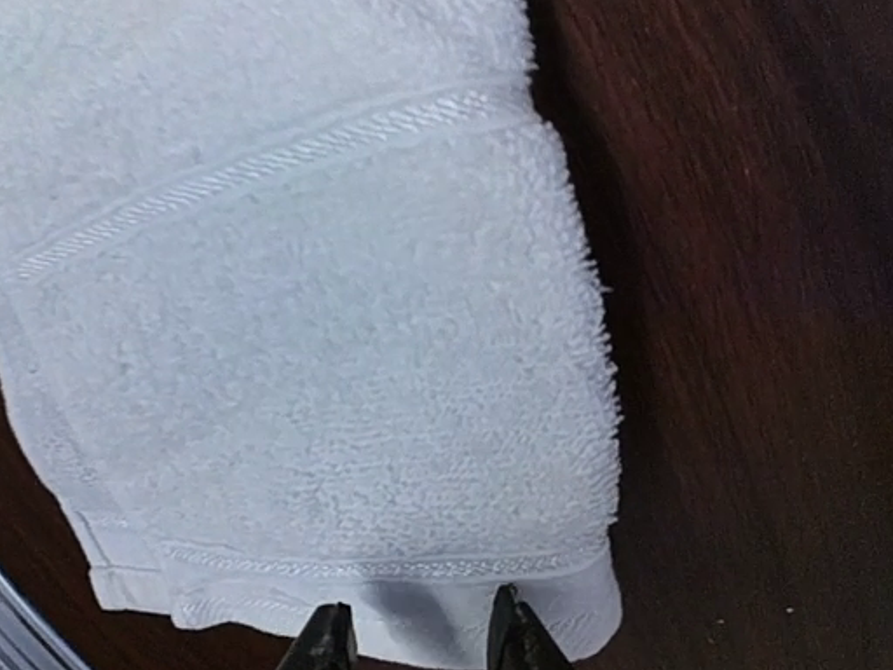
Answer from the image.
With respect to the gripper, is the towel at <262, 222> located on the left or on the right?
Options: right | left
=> left
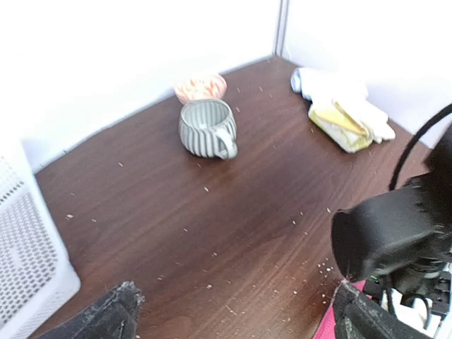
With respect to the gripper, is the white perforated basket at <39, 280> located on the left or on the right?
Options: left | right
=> left
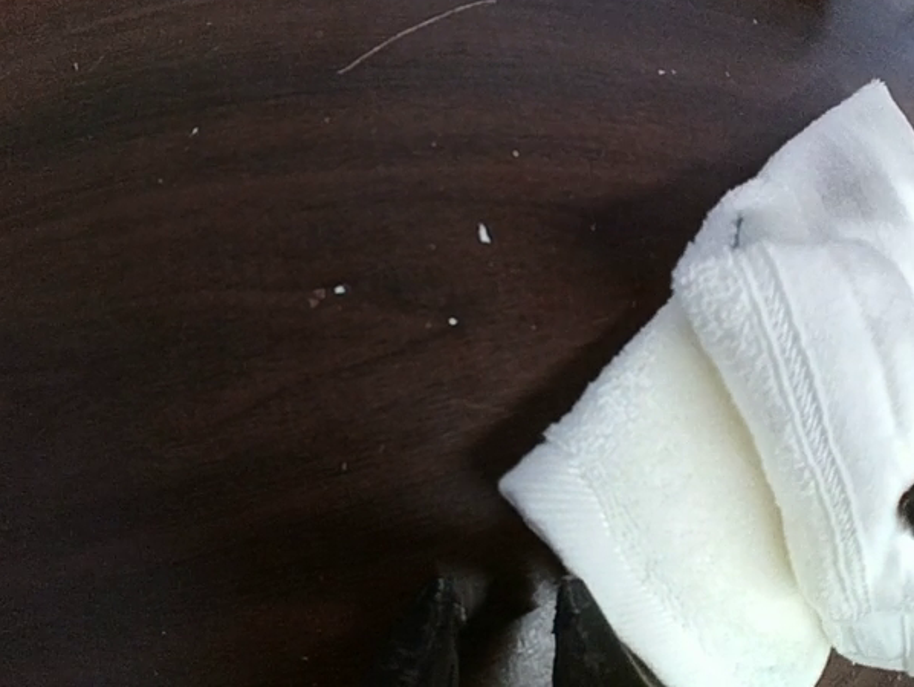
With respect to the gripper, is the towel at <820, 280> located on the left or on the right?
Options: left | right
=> right
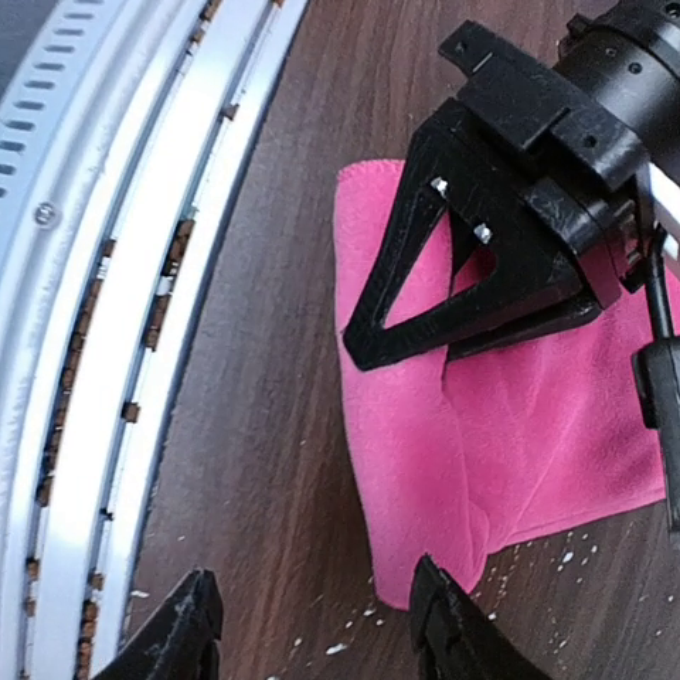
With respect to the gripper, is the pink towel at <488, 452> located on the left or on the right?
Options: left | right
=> right
